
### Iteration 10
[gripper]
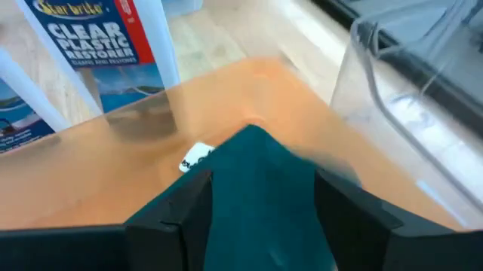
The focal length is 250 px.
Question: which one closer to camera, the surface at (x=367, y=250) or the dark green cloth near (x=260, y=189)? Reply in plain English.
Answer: In the comparison between the surface at (x=367, y=250) and the dark green cloth near (x=260, y=189), the closer to the camera is the surface at (x=367, y=250).

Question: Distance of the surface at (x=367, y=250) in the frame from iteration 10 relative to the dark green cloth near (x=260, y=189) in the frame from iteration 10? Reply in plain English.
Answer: The Euclidean distance from the dark green cloth near (x=260, y=189) in the frame from iteration 10 to the surface at (x=367, y=250) in the frame from iteration 10 measures 13.5 cm.


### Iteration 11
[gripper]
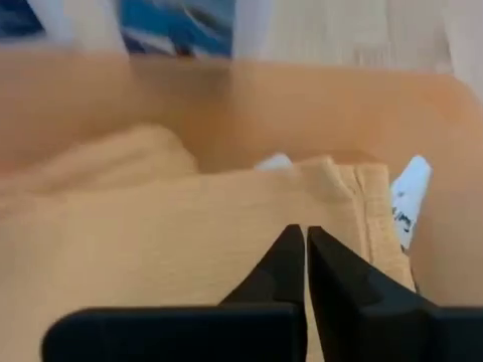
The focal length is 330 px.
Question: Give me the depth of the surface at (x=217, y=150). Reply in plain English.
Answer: The camera is separated from the surface at (x=217, y=150) by 18.1 cm.

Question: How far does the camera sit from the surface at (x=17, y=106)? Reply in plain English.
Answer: The image puts the surface at (x=17, y=106) at a depth of 17.1 cm.

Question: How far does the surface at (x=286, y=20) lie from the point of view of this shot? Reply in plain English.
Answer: Seen from the camera, the surface at (x=286, y=20) lies at a depth of 21.2 cm.


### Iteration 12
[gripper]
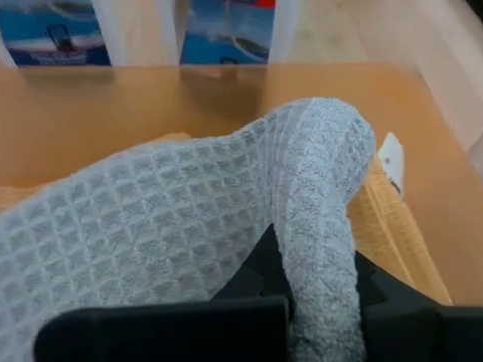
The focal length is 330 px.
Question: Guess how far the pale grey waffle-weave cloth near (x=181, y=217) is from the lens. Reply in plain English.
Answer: As far as I can tell, the pale grey waffle-weave cloth near (x=181, y=217) is 12.4 cm from the camera.

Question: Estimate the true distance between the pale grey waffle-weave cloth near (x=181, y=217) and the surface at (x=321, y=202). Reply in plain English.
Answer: The 3D distance between the pale grey waffle-weave cloth near (x=181, y=217) and the surface at (x=321, y=202) comes to 6.1 cm.

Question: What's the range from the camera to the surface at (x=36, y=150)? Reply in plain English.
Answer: From the viewpoint of this photo, the surface at (x=36, y=150) is 20.6 cm away.

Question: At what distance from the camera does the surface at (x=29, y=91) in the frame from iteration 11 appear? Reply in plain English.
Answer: Looking through the camera, the surface at (x=29, y=91) in the frame from iteration 11 is about 17.3 cm away.


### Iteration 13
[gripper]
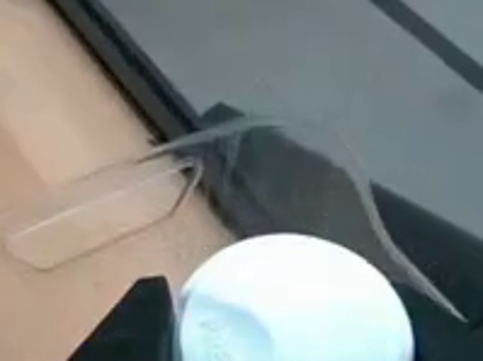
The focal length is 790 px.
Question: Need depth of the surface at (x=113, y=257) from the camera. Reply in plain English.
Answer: The camera's distance to the surface at (x=113, y=257) comes out to 36.7 cm.

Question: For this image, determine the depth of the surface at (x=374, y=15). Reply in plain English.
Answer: The depth at the surface at (x=374, y=15) is 193.5 cm.

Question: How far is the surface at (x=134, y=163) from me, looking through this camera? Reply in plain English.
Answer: From the viewpoint of this photo, the surface at (x=134, y=163) is 40.8 cm away.

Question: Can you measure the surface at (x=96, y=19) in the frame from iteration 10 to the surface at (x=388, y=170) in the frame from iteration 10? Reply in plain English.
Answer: From the surface at (x=96, y=19) in the frame from iteration 10 to the surface at (x=388, y=170) in the frame from iteration 10 it is 24.3 cm.


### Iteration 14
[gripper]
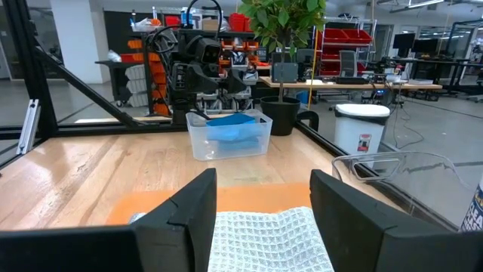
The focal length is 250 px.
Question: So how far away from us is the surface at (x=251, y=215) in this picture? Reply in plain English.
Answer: The range from the camera to the surface at (x=251, y=215) is 24.9 cm.

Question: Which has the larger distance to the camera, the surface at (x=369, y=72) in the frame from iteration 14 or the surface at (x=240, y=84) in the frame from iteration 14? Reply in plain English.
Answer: Checking the surface at (x=369, y=72) in the frame from iteration 14 against the surface at (x=240, y=84) in the frame from iteration 14, the farther from the camera turns out to be the surface at (x=369, y=72) in the frame from iteration 14.

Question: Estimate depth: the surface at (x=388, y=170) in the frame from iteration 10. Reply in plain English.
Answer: As far as I can tell, the surface at (x=388, y=170) in the frame from iteration 10 is 21.6 cm from the camera.

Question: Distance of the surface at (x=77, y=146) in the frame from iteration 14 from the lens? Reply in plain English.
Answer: The depth at the surface at (x=77, y=146) in the frame from iteration 14 is 61.4 cm.

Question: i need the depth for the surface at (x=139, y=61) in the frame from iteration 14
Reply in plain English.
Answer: The depth at the surface at (x=139, y=61) in the frame from iteration 14 is 303.0 cm.

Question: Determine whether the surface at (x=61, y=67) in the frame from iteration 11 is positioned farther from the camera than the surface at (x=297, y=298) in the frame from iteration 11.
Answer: Yep

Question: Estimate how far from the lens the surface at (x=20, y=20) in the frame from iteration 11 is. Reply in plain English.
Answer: The surface at (x=20, y=20) in the frame from iteration 11 is at a depth of 16.2 cm.

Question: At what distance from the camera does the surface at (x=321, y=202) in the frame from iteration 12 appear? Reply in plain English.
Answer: In camera coordinates, the surface at (x=321, y=202) in the frame from iteration 12 has a depth of 8.1 cm.

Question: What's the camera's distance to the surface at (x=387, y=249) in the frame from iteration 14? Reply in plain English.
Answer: From the lens, the surface at (x=387, y=249) in the frame from iteration 14 is about 5.8 cm away.

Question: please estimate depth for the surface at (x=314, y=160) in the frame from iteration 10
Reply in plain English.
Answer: The image puts the surface at (x=314, y=160) in the frame from iteration 10 at a depth of 22.0 cm.

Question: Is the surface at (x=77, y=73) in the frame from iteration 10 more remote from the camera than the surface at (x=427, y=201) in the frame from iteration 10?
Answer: Nope

